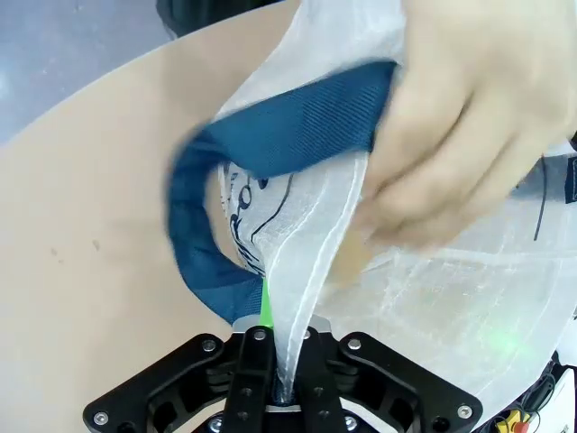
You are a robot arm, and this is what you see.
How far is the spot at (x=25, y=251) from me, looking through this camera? 311 millimeters
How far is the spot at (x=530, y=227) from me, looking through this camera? 188 millimeters
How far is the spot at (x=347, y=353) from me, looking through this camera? 101 millimeters
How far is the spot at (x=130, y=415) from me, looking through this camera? 69 millimeters
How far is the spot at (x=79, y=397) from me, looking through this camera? 318 millimeters
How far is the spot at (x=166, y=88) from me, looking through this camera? 361 millimeters
